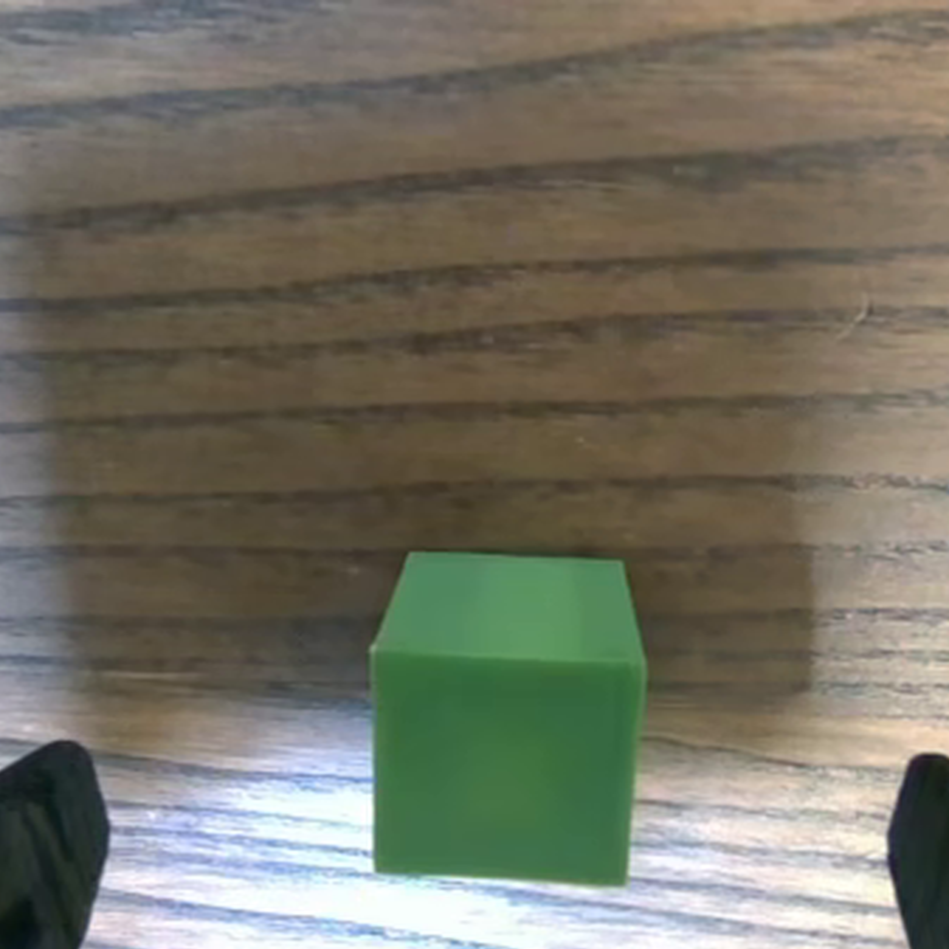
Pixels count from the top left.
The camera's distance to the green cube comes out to 88mm.
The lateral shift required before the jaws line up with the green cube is 1mm to the right.
